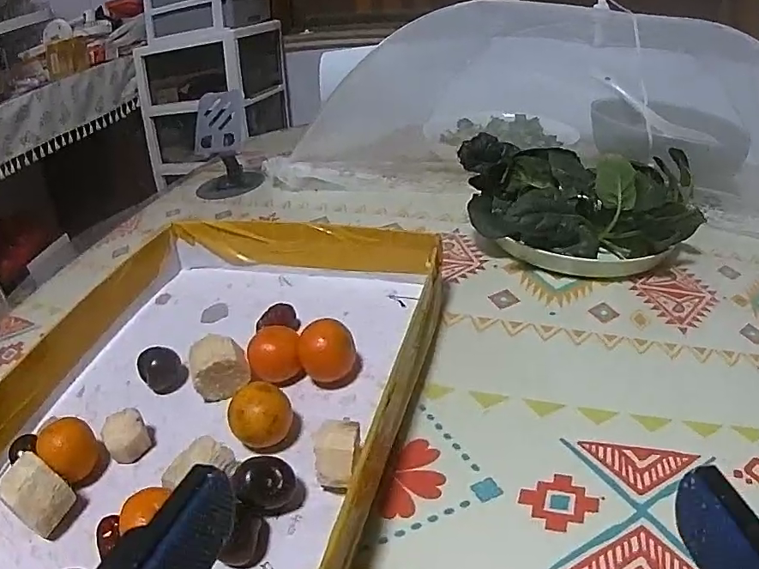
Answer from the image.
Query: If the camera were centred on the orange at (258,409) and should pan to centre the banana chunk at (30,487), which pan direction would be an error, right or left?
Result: right
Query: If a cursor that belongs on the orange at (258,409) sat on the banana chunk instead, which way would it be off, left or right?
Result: left
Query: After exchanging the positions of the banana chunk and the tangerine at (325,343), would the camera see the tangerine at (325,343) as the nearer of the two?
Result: yes
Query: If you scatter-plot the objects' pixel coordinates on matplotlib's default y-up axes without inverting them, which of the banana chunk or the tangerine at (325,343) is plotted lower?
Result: the tangerine
